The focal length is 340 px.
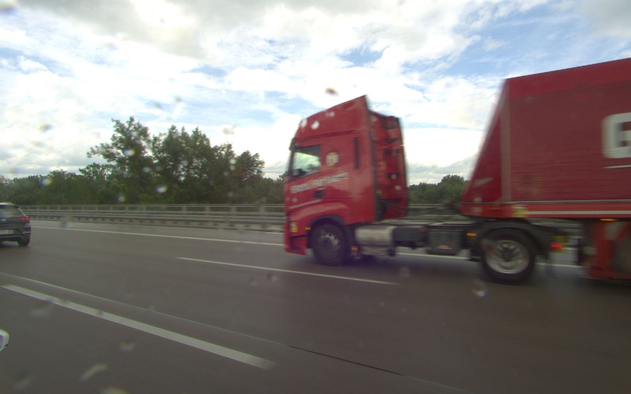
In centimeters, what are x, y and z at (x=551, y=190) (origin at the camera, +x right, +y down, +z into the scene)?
(409, -11, 598)

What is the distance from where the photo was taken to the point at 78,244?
12.4m

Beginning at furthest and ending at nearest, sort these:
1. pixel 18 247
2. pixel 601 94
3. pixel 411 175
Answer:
pixel 18 247, pixel 411 175, pixel 601 94

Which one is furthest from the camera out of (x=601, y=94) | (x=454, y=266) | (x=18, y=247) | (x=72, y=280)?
(x=18, y=247)

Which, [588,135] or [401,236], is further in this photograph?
[401,236]

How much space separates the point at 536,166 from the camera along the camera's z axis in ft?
20.3

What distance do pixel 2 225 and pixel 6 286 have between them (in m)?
6.16

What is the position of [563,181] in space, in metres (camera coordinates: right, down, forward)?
(4.24, -0.25, 5.91)

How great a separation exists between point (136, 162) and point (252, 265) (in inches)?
1592

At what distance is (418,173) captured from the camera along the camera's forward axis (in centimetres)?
957

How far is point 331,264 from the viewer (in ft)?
27.8

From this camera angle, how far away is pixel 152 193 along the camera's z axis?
47.2 meters

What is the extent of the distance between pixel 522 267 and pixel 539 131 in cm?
235

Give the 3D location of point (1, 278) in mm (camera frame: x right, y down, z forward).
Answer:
(-6186, 1543, 6657)

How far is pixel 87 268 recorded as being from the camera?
25.4ft

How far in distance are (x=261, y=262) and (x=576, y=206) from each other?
661 centimetres

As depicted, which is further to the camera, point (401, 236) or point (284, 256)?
point (284, 256)

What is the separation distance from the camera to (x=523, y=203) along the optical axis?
254 inches

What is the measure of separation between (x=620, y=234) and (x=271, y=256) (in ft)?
25.3

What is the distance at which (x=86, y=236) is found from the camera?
15.3m

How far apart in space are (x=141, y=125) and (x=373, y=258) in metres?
43.1

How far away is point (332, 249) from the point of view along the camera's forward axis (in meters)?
8.63

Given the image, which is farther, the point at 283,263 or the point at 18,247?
the point at 18,247
